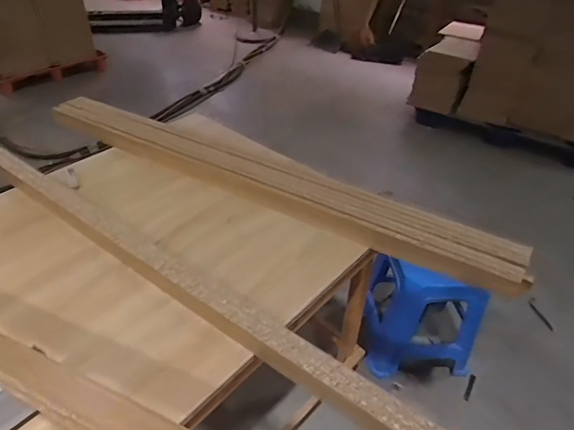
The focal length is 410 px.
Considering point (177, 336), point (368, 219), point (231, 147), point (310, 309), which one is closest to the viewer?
point (177, 336)

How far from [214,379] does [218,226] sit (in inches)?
15.09

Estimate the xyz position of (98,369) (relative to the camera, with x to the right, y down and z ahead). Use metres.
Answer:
(-0.323, 0.264, 0.684)

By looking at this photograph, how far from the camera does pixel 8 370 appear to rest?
50.5 centimetres

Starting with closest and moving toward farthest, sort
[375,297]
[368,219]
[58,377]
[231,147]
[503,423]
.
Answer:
[58,377] < [368,219] < [231,147] < [503,423] < [375,297]

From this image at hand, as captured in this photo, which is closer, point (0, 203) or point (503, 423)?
point (0, 203)

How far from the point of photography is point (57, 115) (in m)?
1.285

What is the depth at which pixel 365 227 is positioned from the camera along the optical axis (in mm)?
927

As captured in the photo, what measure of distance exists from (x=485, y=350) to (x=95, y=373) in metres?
1.409

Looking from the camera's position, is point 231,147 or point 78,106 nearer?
point 231,147

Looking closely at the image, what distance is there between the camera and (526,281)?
81.3 centimetres

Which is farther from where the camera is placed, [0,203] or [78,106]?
[78,106]

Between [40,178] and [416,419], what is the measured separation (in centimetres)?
95.7

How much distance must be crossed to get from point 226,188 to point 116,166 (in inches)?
13.58

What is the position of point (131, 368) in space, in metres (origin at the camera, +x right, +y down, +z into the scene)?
(-0.267, 0.265, 0.693)

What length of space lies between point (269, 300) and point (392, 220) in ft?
1.062

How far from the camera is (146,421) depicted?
0.469 metres

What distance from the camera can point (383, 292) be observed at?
67.83 inches

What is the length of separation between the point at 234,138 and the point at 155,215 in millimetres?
350

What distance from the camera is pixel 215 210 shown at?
997 millimetres

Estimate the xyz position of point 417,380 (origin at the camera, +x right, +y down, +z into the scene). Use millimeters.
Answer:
(478, 613, 1569)

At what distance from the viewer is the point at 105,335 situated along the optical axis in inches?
28.62

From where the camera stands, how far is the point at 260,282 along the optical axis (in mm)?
864
